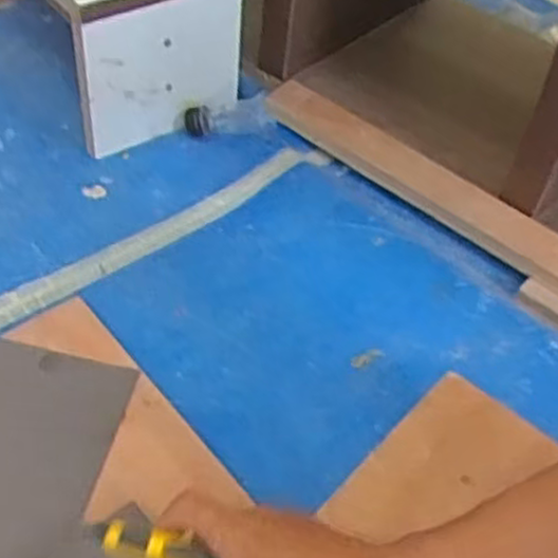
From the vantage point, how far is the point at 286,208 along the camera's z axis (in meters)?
0.812

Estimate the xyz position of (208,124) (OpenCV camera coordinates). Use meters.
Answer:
(-0.077, -0.171, 0.889)

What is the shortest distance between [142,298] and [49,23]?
0.499m

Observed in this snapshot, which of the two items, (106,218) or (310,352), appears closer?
(310,352)

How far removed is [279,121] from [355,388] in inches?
13.37

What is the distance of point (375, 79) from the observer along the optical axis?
0.926 metres

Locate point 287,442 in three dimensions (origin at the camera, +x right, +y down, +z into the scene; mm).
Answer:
(7, 128, 647)

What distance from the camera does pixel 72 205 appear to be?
805 mm

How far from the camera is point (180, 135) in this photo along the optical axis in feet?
2.923

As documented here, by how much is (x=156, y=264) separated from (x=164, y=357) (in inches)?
4.39

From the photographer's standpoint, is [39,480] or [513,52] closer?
[39,480]

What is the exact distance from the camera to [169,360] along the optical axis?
68.6cm

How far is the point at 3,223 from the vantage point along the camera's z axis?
2.559ft

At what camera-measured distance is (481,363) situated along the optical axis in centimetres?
70.3

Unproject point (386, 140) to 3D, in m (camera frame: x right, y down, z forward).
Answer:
(0.114, -0.147, 0.857)

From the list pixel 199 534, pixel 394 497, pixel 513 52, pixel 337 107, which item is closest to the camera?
pixel 199 534

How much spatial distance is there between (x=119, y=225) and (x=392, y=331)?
282 millimetres

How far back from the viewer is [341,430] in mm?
659

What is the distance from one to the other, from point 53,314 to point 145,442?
156 millimetres

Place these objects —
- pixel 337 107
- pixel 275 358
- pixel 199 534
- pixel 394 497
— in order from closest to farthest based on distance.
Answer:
pixel 199 534
pixel 394 497
pixel 275 358
pixel 337 107

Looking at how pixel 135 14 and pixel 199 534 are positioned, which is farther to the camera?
pixel 135 14

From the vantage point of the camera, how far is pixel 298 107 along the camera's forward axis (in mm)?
890

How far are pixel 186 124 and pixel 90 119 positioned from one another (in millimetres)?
111
